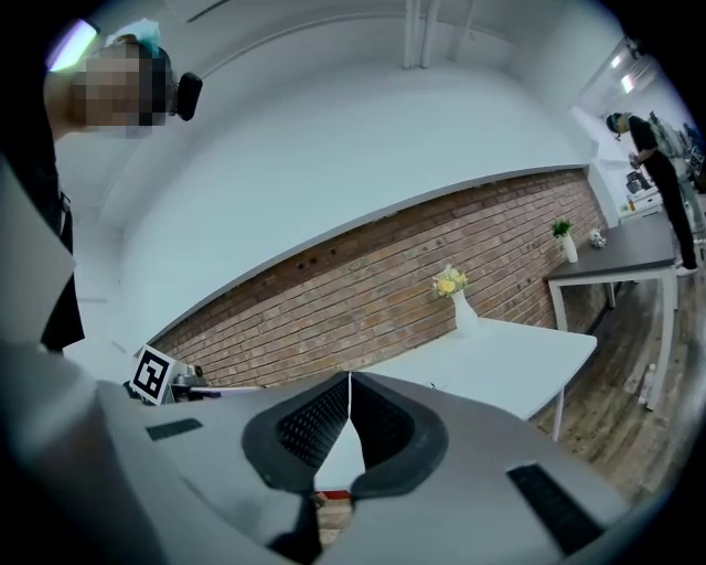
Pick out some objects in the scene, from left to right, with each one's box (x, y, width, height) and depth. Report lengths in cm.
- yellow flower bouquet: [432, 264, 36, 33], 59.2 cm
- white flower vase: [451, 290, 29, 48], 60.6 cm

